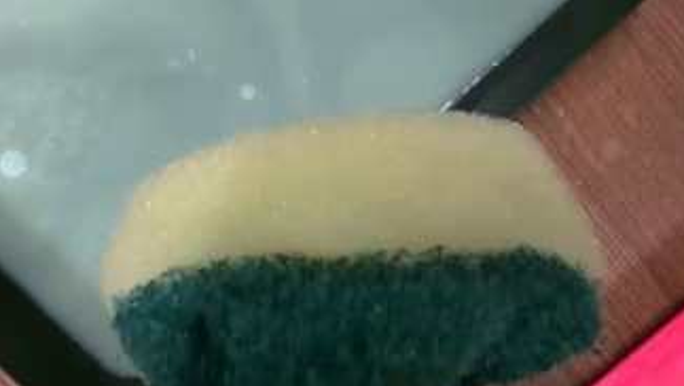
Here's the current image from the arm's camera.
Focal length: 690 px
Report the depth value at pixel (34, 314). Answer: 239 mm
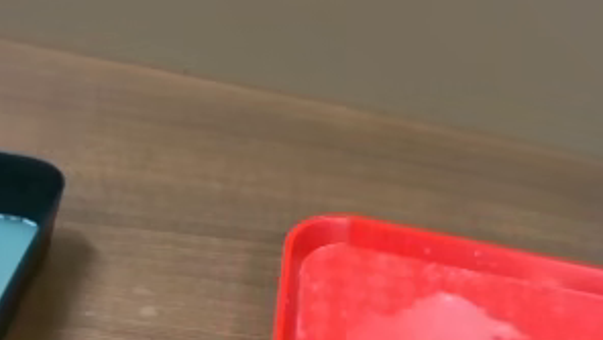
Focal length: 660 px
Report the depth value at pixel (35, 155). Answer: 445 mm
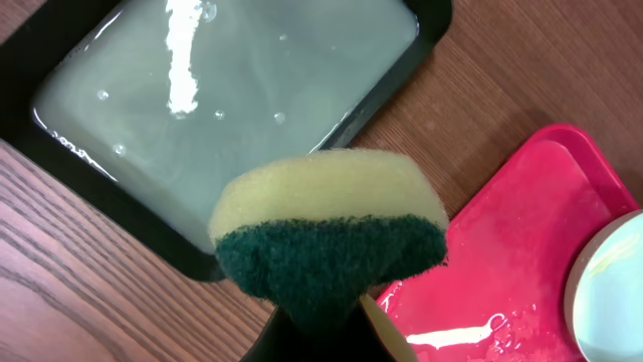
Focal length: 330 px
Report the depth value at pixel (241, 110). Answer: 246 mm
